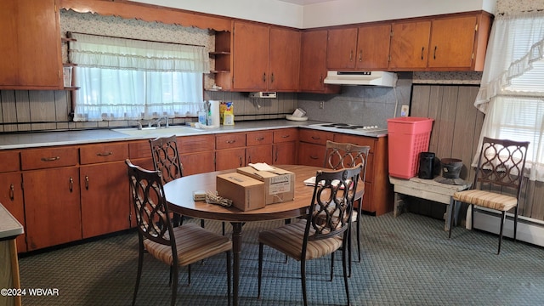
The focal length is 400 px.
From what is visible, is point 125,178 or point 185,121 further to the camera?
point 185,121

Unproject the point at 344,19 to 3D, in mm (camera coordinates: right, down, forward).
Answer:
(861, -1587, 4785)

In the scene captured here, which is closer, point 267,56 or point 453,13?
point 453,13

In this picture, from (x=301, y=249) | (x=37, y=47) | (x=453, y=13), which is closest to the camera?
(x=301, y=249)

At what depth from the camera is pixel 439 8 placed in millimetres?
3969

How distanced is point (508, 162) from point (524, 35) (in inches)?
46.4

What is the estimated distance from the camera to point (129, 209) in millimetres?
3629

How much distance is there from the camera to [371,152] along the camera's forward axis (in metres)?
4.29

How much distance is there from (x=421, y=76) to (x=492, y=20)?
2.74 ft

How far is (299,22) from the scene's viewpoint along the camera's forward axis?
5.25m

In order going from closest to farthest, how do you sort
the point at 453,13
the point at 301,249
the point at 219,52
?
1. the point at 301,249
2. the point at 453,13
3. the point at 219,52

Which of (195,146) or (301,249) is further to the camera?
(195,146)

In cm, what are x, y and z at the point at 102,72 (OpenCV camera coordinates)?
(-165, -78, 392)

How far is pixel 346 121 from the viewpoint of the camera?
5.20m

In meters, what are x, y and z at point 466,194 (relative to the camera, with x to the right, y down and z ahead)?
(1.79, 0.38, 3.71)

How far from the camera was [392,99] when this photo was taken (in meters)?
4.68

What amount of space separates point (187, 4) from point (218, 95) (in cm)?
113

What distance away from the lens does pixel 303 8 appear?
5223 mm

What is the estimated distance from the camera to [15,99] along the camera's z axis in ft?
11.4

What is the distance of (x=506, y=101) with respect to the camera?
3.84 meters

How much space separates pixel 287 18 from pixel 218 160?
83.7 inches

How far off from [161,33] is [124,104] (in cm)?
86

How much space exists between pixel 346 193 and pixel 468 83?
2.44 metres
